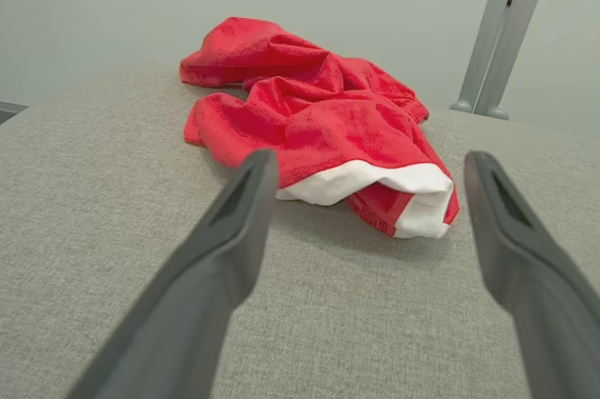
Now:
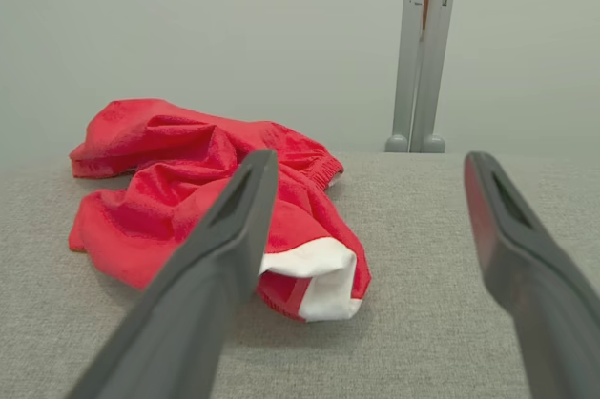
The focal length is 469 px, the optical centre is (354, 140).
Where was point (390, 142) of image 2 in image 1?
[455, 107]
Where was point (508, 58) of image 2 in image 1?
[592, 43]
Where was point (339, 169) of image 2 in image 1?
[425, 115]
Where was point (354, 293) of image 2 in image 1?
[445, 218]
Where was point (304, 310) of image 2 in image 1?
[401, 223]
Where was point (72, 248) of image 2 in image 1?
[187, 140]
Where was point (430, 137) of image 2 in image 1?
[495, 109]
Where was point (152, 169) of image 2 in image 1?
[271, 81]
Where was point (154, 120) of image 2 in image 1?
[274, 38]
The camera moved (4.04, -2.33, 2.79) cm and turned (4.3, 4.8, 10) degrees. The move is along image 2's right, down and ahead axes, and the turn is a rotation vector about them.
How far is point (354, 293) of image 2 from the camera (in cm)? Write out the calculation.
In image 1: (445, 218)
Lens distortion: small
Corrected for the turn = (445, 218) rotated by (-4.3, -4.8, -10) degrees = (421, 239)
Shift in x = 421 - 354 = 67 px
Pixels from centre = 421 - 354 = 67 px
Depth = (focal length * move right - pixels from centre * move ahead) / shift = (469 * 4.04 - 67 * 2.79) / 67 = (1894.76 - 186.93) / 67 = 1707.83 / 67 = 25.5 cm
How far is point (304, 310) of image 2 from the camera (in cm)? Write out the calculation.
In image 1: (401, 223)
Lens distortion: small
Corrected for the turn = (401, 223) rotated by (-4.3, -4.8, -10) degrees = (379, 253)
Shift in x = 379 - 304 = 75 px
Pixels from centre = 379 - 354 = 25 px
Depth = (focal length * move right - pixels from centre * move ahead) / shift = (469 * 4.04 - 25 * 2.79) / 75 = (1894.76 - 69.75) / 75 = 1825.01 / 75 = 24.3 cm
